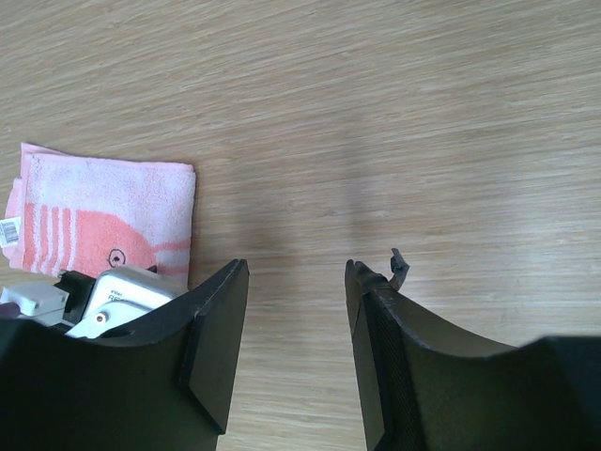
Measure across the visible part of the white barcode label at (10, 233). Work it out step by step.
Physical size ≈ 3.1 cm
Edge pixels: (10, 218), (10, 245)
Size in the image = 245 - 218 = 27 px
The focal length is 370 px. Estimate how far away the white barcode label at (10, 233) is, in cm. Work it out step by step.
Depth = focal length * physical size / size in the image = 370 * 3.1 / 27 = 42.5 cm
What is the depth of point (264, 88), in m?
0.316
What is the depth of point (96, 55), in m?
0.374
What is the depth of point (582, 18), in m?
0.238
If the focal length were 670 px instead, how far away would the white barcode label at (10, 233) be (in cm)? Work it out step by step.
Depth = focal length * physical size / size in the image = 670 * 3.1 / 27 = 76.9 cm
